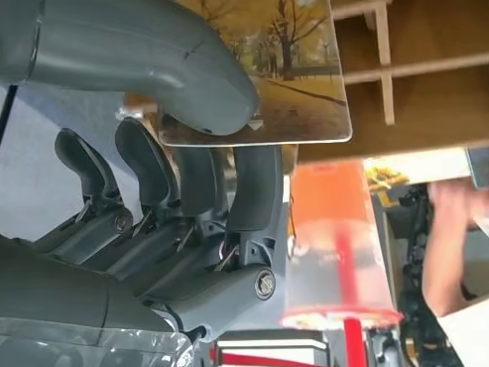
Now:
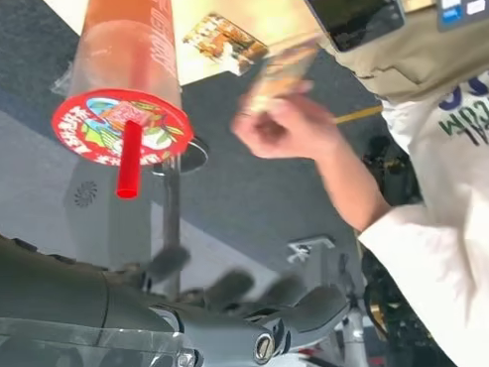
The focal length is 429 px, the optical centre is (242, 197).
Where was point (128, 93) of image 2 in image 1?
[366, 303]
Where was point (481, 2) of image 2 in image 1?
out of view
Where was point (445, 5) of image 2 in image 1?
out of view
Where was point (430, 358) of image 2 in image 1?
out of view
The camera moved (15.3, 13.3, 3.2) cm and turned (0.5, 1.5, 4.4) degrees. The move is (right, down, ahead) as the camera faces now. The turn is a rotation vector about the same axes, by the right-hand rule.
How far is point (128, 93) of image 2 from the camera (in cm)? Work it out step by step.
In image 1: (366, 303)
Lens distortion: small
Without the rotation = (366, 303) rotated by (-0.5, -1.5, -4.4) degrees = (362, 297)
Disparity in x = 362 − 128 = 234 px
Pixels from centre = 362 − 242 = 120 px
Depth = (focal length × move right − pixels from centre × move ahead) ÷ disparity = (429 × 15.3 − 120 × 3.2) ÷ 234 = (6563.7 − 384) ÷ 234 = 6179.7 ÷ 234 = 26.4 cm
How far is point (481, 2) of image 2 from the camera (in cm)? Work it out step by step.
In image 1: out of view, so can't triangulate
Depth ≈ 42.2 cm
